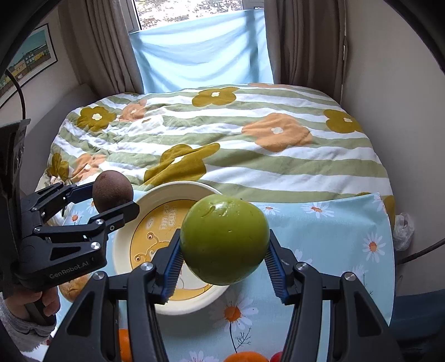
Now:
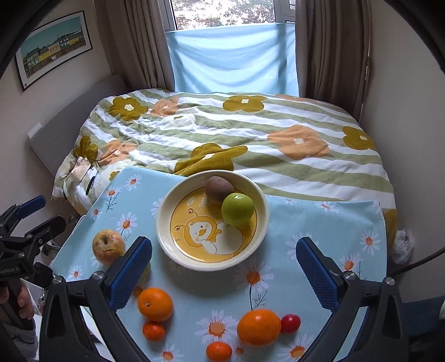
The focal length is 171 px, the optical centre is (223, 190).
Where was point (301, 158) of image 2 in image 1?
[281, 150]
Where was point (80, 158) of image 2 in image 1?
[53, 177]
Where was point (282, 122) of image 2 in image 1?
[257, 112]
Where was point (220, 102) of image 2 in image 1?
[189, 98]
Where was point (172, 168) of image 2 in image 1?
[142, 178]
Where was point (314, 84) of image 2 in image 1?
[288, 69]
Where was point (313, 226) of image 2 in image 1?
[302, 237]
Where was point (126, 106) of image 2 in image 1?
[93, 116]
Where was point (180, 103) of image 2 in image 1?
[148, 105]
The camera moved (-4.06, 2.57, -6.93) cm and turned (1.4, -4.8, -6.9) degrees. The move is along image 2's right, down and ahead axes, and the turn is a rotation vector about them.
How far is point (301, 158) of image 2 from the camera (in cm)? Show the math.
Match in image 1: (281, 150)
Lens distortion: too large to triangulate
Depth ≈ 63.1 cm
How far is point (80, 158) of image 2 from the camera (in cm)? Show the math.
Match in image 1: (53, 177)
Lens distortion: too large to triangulate
Depth ≈ 76.8 cm
